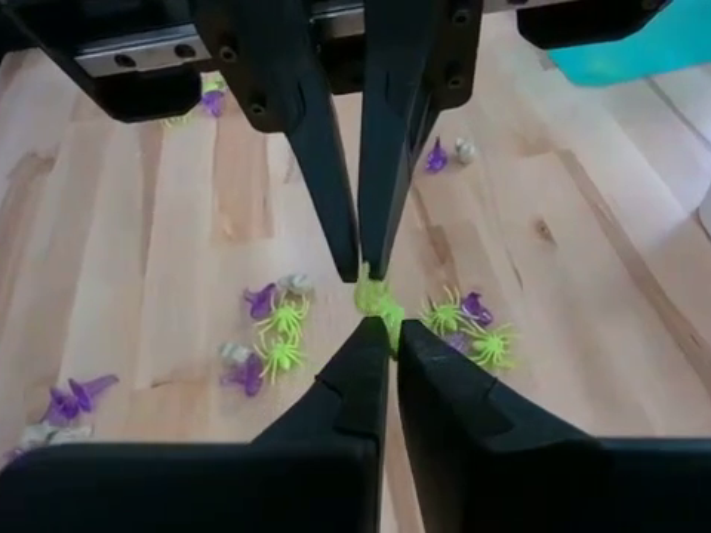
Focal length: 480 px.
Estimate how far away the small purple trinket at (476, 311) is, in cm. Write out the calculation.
Real span ≈ 2.0 cm
Opposite edges: (466, 296), (486, 326)
Span in pixels = sqrt((486 - 466)^2 + (326 - 296)^2) = 36 px
Distance from the camera = focal length * real span / span in pixels = 480 * 2.0 / 36 = 26.7 cm
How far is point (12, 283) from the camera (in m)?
0.321
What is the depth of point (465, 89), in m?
0.149
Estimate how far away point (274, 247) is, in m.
0.318
